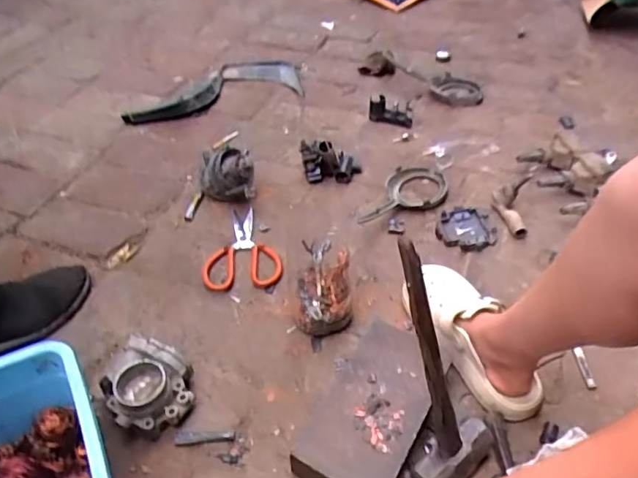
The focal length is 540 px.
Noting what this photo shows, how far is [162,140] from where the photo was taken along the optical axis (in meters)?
1.14

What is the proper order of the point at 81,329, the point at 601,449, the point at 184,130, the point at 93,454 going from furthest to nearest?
the point at 184,130, the point at 81,329, the point at 93,454, the point at 601,449

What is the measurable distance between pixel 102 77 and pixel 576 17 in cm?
139.6

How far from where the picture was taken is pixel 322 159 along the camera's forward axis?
103.5cm

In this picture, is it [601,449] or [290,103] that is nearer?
[601,449]

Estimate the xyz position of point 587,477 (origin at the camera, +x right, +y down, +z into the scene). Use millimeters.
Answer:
(173, 154, 347)

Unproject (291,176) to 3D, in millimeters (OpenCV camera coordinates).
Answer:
(-53, -122, 1048)

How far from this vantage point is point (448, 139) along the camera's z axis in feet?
3.72

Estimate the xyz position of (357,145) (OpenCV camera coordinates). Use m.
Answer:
(0.081, -0.197, 1.128)

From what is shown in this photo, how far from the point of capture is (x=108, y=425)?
2.309 ft

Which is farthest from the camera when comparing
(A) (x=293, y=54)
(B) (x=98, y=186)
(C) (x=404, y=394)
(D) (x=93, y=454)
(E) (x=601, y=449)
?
(A) (x=293, y=54)

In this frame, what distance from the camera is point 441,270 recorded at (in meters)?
0.82

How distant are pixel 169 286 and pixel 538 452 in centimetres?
58.5

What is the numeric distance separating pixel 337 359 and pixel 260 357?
112 millimetres

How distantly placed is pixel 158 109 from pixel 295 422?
2.496ft

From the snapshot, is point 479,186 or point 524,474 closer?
point 524,474

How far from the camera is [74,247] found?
92.4cm

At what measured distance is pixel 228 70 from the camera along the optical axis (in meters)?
1.30

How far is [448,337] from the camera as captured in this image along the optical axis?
72.6 centimetres

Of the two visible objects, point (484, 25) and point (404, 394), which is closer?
point (404, 394)

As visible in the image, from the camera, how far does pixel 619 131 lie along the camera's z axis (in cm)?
119.5

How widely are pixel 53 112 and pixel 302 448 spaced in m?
0.97

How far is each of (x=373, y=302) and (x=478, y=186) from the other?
379 mm
